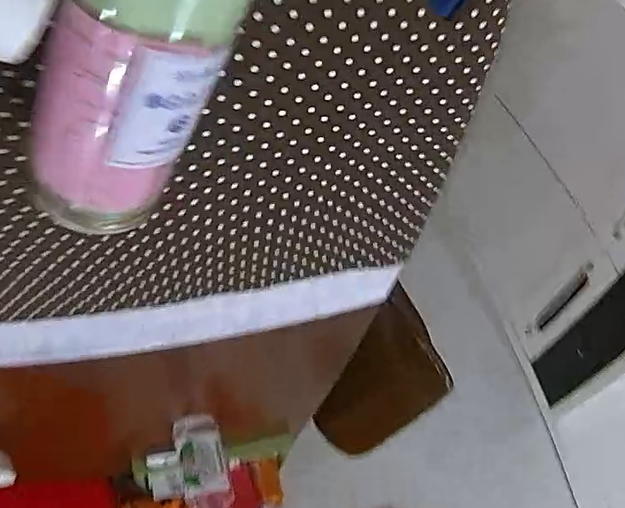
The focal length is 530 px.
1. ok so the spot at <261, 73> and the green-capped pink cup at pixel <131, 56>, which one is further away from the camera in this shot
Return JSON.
{"answer": "spot at <261, 73>"}
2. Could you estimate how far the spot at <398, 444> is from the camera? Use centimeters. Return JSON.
{"answer_cm": 124.9}
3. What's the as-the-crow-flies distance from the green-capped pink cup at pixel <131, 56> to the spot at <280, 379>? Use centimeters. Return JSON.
{"answer_cm": 55.6}
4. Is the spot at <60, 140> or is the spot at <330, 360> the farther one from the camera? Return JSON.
{"answer": "spot at <330, 360>"}
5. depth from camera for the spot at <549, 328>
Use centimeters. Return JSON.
{"answer_cm": 128.1}
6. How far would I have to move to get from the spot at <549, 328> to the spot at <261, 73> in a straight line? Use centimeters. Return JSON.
{"answer_cm": 124.6}
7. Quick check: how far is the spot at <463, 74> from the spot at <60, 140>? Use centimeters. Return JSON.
{"answer_cm": 23.6}
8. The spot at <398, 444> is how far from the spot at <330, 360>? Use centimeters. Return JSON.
{"answer_cm": 70.7}
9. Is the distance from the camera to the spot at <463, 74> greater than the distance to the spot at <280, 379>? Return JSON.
{"answer": false}
